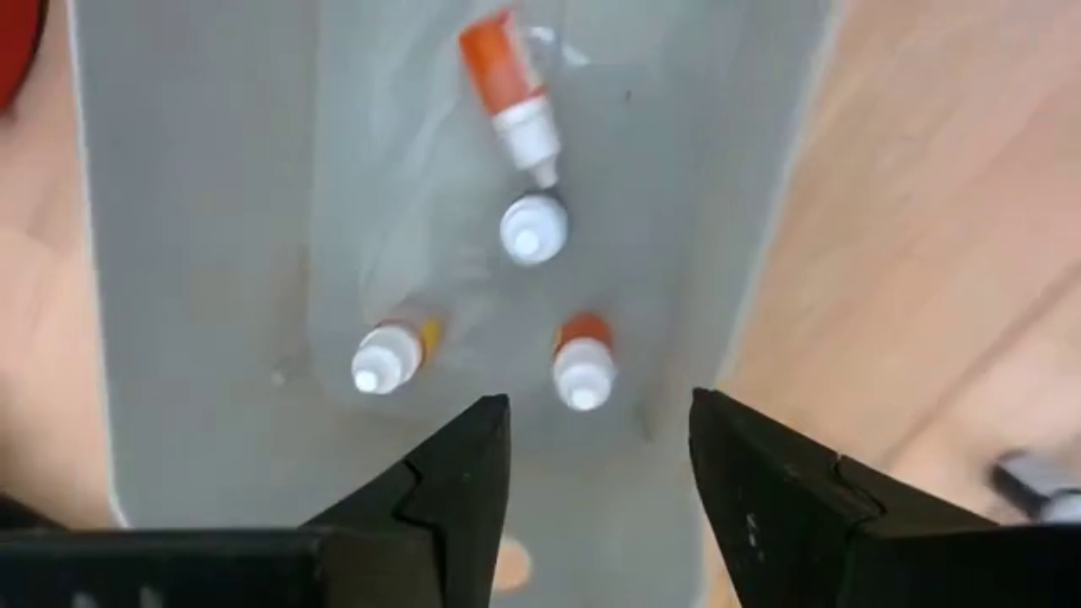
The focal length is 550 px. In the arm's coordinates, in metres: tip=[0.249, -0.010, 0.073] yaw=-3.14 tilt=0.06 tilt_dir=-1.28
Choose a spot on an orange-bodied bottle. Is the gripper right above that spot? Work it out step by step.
Orange-bodied bottle: at (583, 365)
Where the gripper would land: (579, 299)
Offset right in the picture ≈ -0.001 m
Offset up in the picture ≈ -0.009 m
Picture right, in the arm's axes = (cos(yaw), sin(yaw)) = (cos(-3.14), sin(-3.14)) = (-1.000, -0.002)
Picture up, in the arm's axes = (-sin(yaw), cos(yaw)) = (0.002, -1.000)
Move = offset right × picture right + offset up × picture up = -0.001 × (-1.000, -0.002) + (-0.009) × (0.002, -1.000) = (0.001, 0.009) m
New position = tip + move = (0.249, -0.010) + (0.001, 0.009) = (0.250, -0.001) m
Length of the move = √(0.001² + 0.009²) = 0.009 m
Lined up (within 0.02 m)? 0.009 < 0.02, so yes
